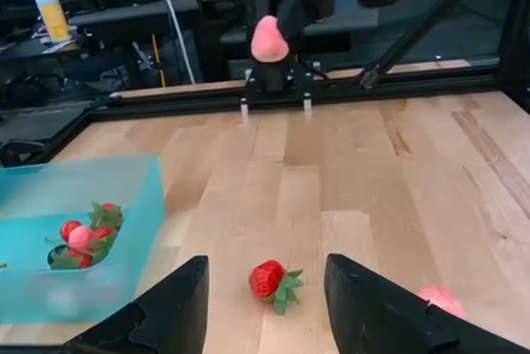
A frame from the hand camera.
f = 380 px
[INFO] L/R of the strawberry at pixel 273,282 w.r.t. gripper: right
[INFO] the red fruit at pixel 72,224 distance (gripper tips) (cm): 36
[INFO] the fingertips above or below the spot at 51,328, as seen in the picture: above
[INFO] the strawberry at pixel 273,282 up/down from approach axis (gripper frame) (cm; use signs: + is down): 10
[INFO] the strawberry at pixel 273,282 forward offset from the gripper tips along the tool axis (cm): 17
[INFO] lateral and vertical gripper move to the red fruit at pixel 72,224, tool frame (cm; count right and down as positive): (-19, 10)
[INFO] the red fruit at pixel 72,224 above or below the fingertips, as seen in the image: above
